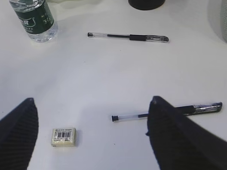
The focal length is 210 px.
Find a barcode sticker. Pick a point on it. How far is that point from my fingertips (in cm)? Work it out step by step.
Where the fingertips would meet: pixel (91, 102), depth ≈ 12.1 cm
Barcode sticker: pixel (63, 137), depth ≈ 28.7 cm
Ahead = object depth − fingertip depth = 28.7 − 12.1 = 16.6 cm
Right of the fingertips ≈ -3.9 cm
Down from the fingertips ≈ 8.1 cm
Straight-line distance = √(ahead² + right² + down²) = √(16.6² + (-3.9)² + 8.1²) = 18.9 cm
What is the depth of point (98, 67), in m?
0.368
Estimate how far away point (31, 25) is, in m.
0.392
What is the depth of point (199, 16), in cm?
40.8
